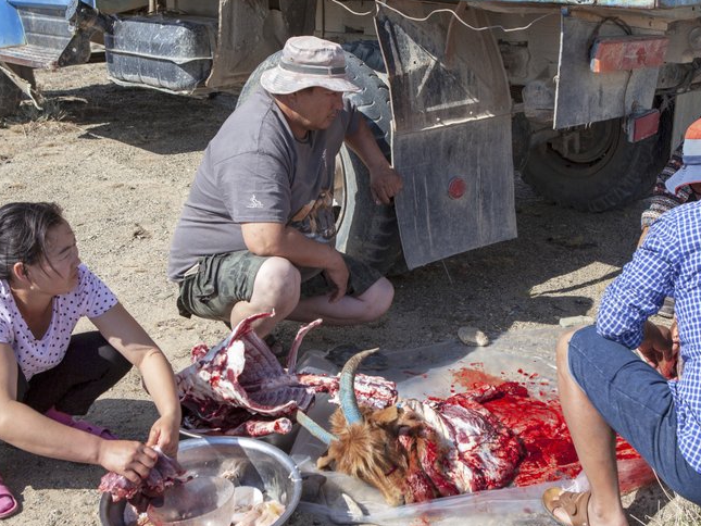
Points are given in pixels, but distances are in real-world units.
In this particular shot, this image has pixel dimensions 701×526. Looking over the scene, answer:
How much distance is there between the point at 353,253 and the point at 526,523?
1.74m

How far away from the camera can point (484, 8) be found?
360cm

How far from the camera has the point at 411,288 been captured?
465 centimetres

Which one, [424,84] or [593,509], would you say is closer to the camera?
[593,509]

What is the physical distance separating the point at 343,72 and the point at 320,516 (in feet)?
5.43

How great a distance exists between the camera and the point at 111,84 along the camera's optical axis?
9517mm

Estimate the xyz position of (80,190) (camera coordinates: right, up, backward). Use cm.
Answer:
(-176, 47, -613)

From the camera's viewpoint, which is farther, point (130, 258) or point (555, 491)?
point (130, 258)

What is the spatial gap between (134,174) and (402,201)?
3.05 metres

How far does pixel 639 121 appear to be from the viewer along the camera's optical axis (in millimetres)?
3814

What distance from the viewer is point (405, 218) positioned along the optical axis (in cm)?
402

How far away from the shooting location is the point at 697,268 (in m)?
2.30

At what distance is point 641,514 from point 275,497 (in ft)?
3.79

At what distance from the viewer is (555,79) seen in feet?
12.0

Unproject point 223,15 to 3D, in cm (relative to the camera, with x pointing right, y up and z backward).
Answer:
(-66, 129, -484)

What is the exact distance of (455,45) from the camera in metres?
3.89

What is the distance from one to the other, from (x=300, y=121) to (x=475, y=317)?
1358 millimetres

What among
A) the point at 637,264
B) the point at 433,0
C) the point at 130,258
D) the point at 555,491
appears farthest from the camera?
the point at 130,258

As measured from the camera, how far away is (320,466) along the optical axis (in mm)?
3011

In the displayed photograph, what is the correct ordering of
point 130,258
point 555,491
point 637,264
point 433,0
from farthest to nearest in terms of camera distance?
point 130,258 → point 433,0 → point 555,491 → point 637,264

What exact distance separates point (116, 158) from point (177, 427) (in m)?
4.40

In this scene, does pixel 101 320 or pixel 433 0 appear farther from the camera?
pixel 433 0

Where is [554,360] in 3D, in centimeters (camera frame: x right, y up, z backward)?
(86, -41, -384)
